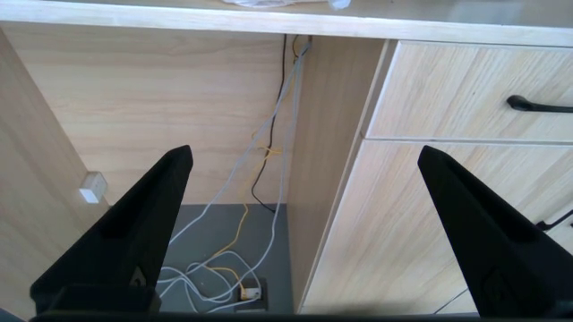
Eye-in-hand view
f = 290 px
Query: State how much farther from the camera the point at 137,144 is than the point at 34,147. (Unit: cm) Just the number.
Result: 17.7
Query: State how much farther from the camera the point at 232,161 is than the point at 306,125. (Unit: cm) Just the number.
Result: 33.5
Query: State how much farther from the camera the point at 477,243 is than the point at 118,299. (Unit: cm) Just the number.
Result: 2.9
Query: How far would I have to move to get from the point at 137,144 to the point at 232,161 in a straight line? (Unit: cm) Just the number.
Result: 31.6
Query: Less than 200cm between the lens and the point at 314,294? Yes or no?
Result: yes
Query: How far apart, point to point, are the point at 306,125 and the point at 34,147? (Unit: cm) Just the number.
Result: 74.2
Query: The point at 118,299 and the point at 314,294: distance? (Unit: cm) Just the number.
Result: 76.0
